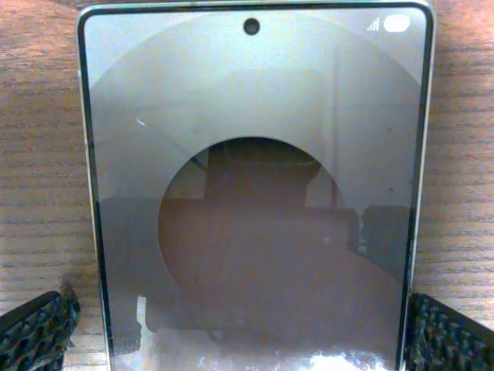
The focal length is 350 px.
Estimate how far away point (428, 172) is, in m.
0.089
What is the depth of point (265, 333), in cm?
9.5
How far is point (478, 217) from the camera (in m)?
0.091
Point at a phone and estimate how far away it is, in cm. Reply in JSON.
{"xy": [254, 99], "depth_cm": 8.2}
